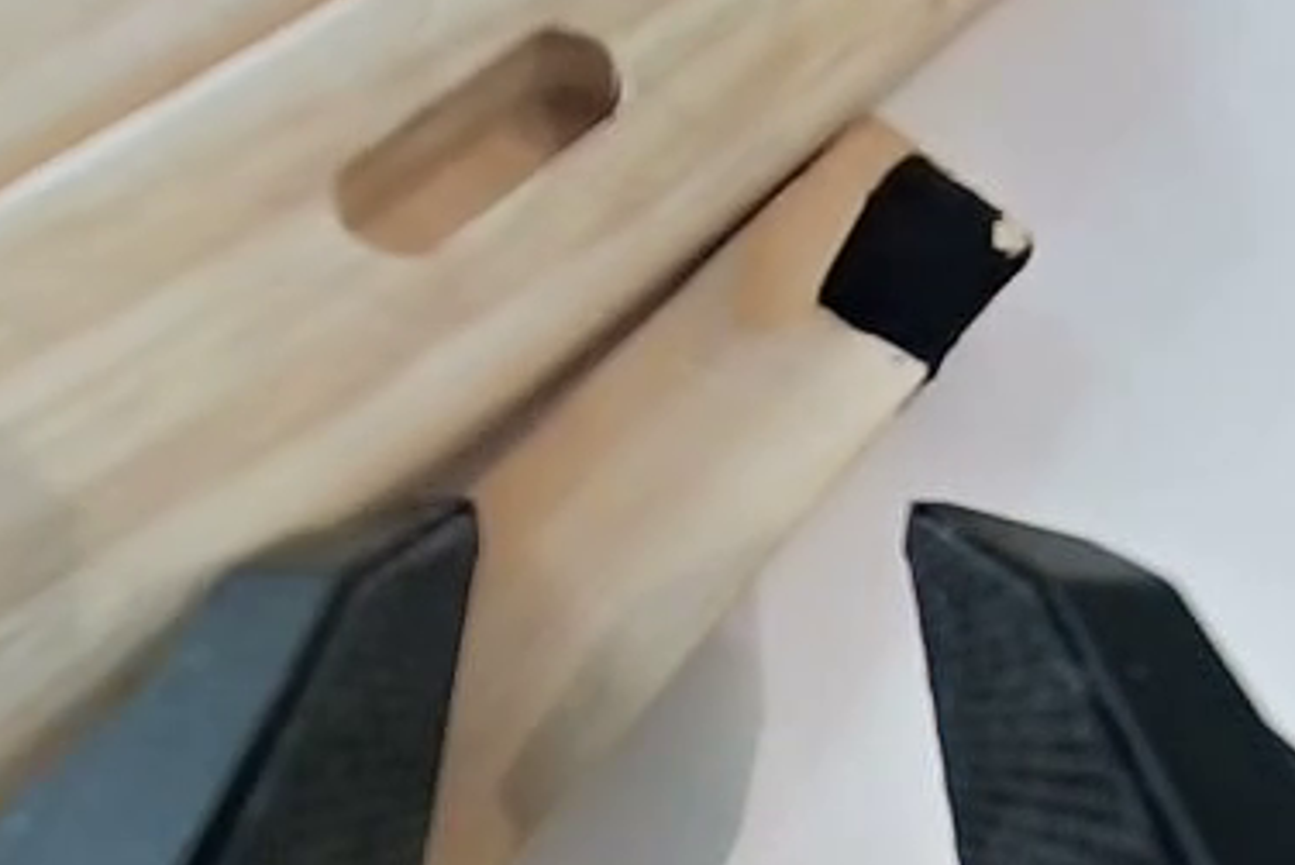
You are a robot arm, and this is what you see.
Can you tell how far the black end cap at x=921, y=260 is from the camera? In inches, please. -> approximately 4 in
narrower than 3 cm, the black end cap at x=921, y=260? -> yes
